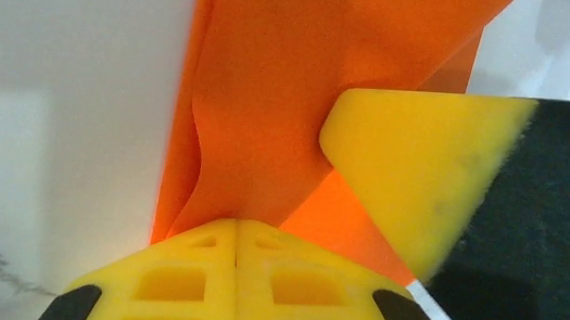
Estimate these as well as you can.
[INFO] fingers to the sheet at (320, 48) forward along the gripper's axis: 0.7 in
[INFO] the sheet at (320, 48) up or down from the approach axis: up
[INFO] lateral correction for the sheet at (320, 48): right
